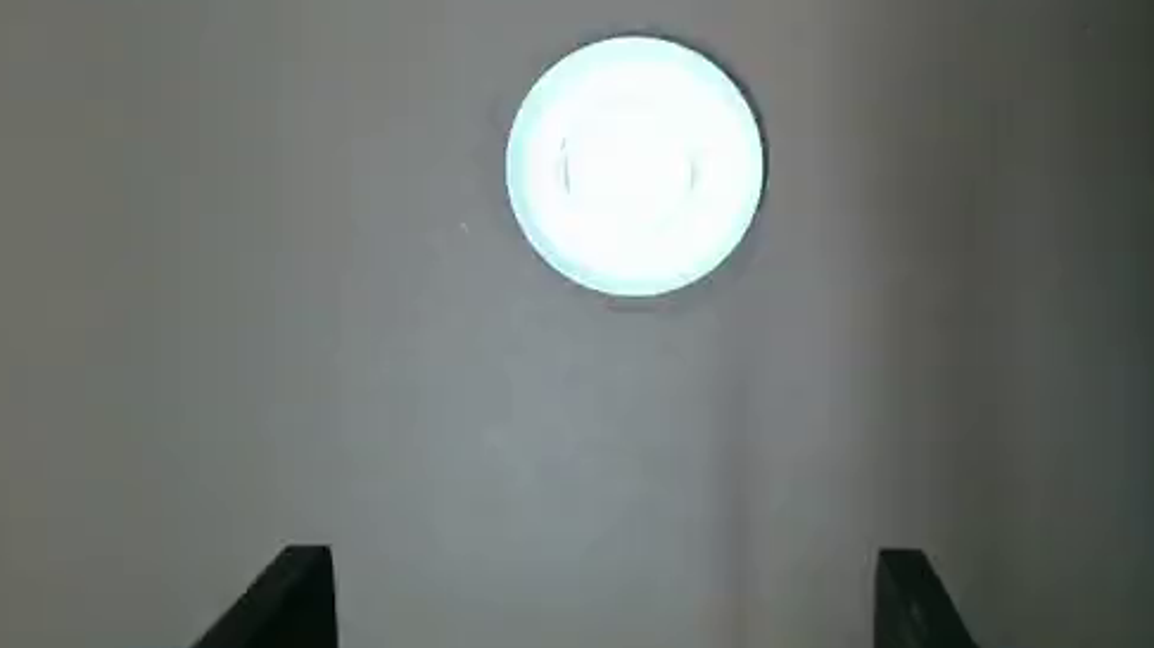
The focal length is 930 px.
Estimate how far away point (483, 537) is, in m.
0.713
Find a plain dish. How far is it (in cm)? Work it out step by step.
Position in the image: (635, 167)
Edge pixels: (543, 74), (726, 257)
Size in the image = sqrt((726 - 543)^2 + (257 - 74)^2) = 259 px
Actual size: about 18.9 cm
Depth = focal length * actual size / size in the image = 930 * 18.9 / 259 = 67.9 cm
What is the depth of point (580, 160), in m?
0.681
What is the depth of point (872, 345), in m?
0.682
